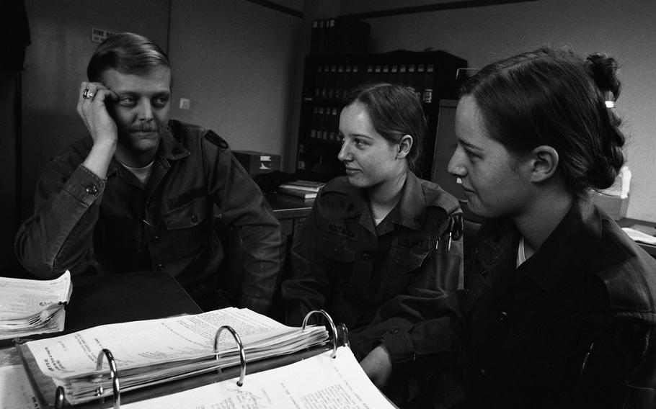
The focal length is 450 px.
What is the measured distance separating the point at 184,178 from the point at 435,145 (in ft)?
7.73

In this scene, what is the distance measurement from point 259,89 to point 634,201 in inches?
132

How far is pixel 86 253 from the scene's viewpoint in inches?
48.3

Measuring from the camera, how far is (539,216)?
88 centimetres

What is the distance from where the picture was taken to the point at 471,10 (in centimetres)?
377

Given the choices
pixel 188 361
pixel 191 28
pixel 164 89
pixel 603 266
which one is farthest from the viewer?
pixel 191 28

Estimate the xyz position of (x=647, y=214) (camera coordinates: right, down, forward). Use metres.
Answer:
(2.17, 0.07, 3.05)

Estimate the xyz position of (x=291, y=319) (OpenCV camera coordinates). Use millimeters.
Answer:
(-111, 352, 1373)

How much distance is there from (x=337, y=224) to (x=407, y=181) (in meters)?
0.26

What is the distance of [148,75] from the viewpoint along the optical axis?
4.23 ft

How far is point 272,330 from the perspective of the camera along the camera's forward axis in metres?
0.64

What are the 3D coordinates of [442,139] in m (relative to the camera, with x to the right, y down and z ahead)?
(0.86, -0.49, 3.35)

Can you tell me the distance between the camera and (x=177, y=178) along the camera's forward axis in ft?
4.75

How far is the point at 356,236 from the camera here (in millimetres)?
1368

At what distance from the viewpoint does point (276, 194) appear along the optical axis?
267 cm

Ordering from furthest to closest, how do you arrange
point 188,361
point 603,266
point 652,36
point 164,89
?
point 652,36 > point 164,89 > point 603,266 > point 188,361

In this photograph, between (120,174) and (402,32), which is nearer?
(120,174)

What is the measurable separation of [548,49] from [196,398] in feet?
2.78

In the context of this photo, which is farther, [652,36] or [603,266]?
[652,36]

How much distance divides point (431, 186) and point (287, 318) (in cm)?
62

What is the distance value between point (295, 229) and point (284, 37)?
9.79 feet

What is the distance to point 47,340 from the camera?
58 centimetres
